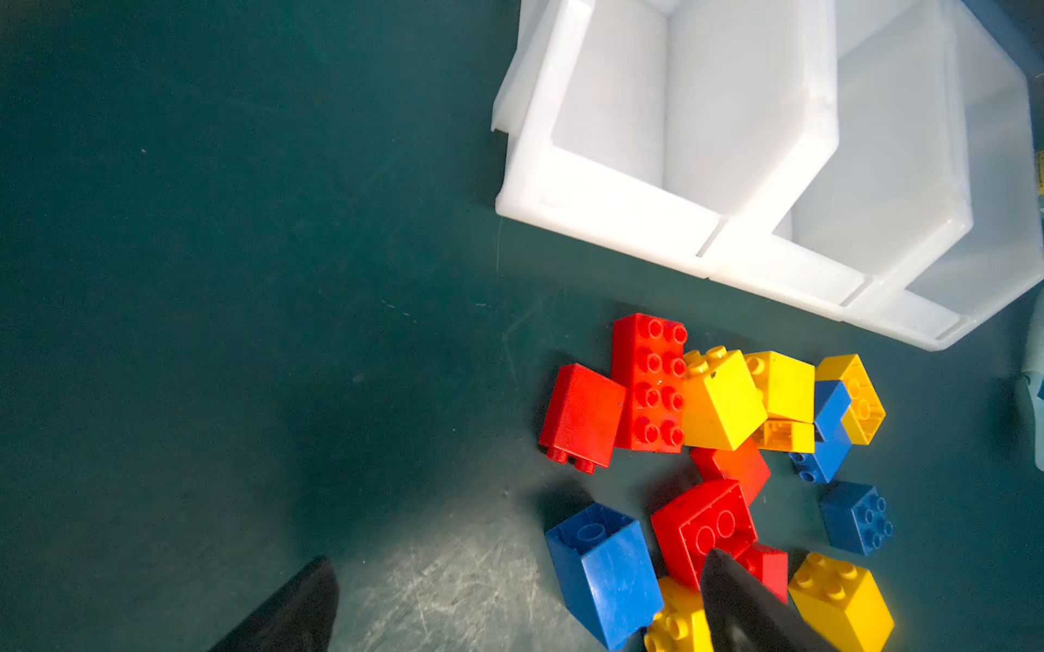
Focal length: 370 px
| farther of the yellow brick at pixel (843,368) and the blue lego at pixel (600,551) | The yellow brick. |
